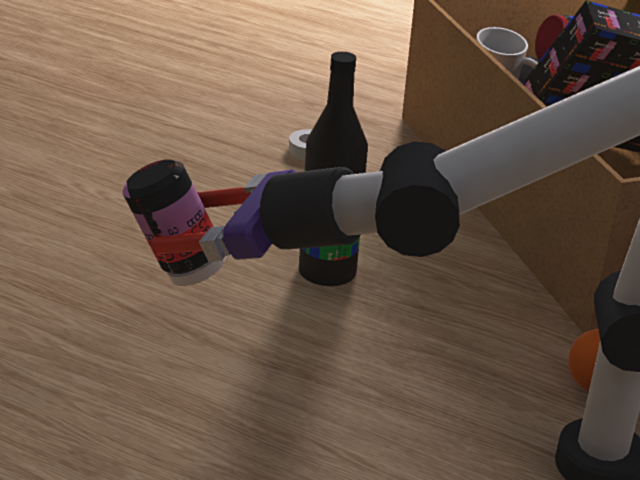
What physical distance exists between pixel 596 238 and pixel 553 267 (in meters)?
0.119

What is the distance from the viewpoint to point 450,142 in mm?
1829

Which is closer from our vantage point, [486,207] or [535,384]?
[535,384]

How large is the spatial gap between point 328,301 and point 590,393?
398 millimetres

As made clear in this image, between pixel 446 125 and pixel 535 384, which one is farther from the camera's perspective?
pixel 446 125

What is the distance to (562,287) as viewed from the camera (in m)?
1.566

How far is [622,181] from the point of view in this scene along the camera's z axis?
140.8 centimetres

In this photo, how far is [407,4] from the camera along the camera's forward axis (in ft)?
7.886

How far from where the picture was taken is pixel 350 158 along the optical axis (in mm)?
1488

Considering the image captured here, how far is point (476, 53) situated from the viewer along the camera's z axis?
1710mm

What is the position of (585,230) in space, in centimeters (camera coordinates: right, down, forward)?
(31.9, -1.1, 149.4)

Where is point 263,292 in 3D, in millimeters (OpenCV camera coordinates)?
(-71, 66, 1565)

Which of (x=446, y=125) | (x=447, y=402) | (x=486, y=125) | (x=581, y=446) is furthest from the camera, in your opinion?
(x=446, y=125)

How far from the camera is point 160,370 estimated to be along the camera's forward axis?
1423 mm

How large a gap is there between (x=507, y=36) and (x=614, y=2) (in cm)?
26.5

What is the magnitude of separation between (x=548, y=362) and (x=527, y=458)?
0.176m

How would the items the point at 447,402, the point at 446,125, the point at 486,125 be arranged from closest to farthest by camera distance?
the point at 447,402 < the point at 486,125 < the point at 446,125

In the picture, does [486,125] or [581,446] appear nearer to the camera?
[581,446]

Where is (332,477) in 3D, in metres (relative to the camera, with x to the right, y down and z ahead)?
(0.013, 0.247, 1.292)

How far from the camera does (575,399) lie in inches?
56.02

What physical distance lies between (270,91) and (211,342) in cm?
68.4

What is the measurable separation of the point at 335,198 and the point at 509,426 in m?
0.433

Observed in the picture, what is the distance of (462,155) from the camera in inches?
41.08
